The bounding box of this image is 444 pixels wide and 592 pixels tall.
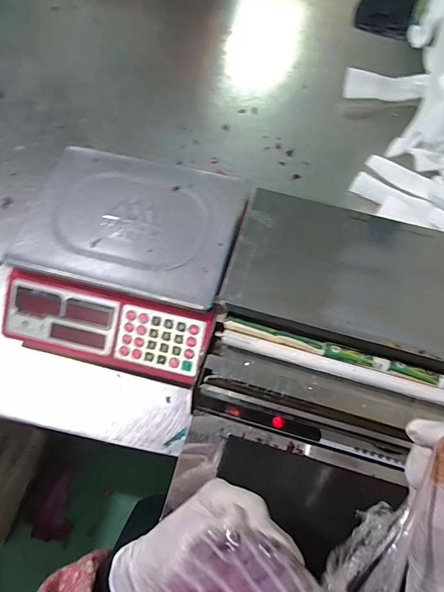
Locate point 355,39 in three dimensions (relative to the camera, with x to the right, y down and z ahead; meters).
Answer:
(0.305, -0.581, 0.889)

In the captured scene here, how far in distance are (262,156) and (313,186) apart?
0.386 ft

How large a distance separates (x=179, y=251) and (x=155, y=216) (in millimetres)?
69

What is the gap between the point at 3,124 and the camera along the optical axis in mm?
771

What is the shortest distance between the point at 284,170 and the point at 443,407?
50.2 cm

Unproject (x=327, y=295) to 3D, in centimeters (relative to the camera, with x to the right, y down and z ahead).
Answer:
(12.4, 0.0, 44.3)

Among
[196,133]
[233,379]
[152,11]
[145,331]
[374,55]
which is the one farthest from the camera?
[152,11]

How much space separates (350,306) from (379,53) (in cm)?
73.0

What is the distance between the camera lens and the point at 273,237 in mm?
474

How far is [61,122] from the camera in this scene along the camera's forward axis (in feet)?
2.529

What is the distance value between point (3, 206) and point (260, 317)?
0.534 m

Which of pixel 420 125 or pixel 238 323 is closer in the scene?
pixel 238 323

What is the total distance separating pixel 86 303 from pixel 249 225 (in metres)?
0.253

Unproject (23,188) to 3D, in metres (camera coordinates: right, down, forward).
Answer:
(-0.359, -0.193, 0.719)

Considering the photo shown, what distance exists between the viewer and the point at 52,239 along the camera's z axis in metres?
0.528

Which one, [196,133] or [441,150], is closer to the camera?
[441,150]

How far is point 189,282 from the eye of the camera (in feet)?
1.662

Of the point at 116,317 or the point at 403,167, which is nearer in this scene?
the point at 116,317

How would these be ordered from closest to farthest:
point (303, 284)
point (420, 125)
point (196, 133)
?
point (303, 284) → point (420, 125) → point (196, 133)

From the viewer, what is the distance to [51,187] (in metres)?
0.573

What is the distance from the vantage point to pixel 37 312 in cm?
55.1

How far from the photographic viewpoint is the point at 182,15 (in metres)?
1.212

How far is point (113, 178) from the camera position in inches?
22.73
